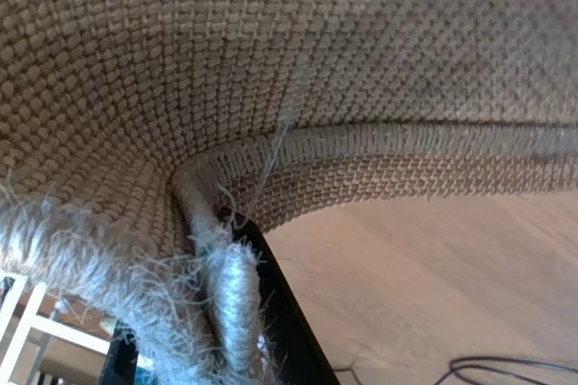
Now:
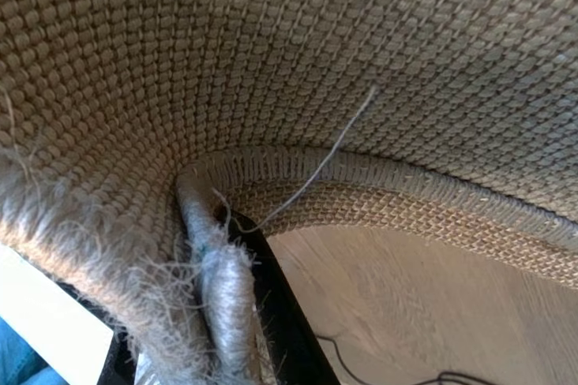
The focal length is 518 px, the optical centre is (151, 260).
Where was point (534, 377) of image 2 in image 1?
[513, 337]
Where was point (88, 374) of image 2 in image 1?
out of view
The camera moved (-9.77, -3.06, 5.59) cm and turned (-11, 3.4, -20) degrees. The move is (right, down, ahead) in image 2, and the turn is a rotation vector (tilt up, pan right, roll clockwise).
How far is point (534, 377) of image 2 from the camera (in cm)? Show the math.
In image 1: (513, 337)
Lens distortion: too large to triangulate
Depth ≈ 64.6 cm
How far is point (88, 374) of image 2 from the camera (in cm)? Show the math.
In image 1: out of view, so can't triangulate
Depth ≈ 110.4 cm
